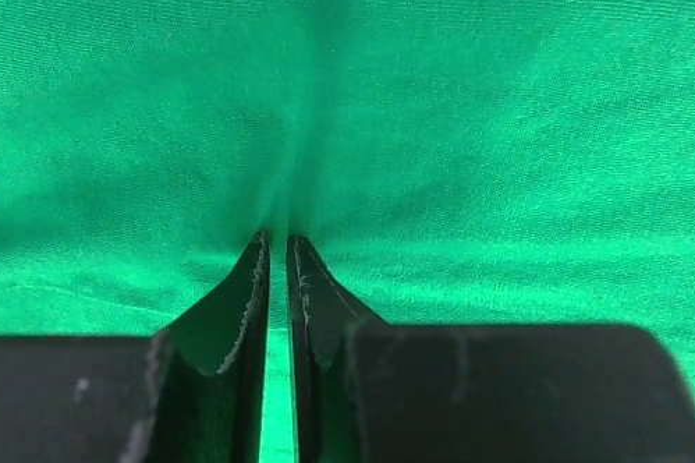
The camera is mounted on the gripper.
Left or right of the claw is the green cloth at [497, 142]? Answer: Right
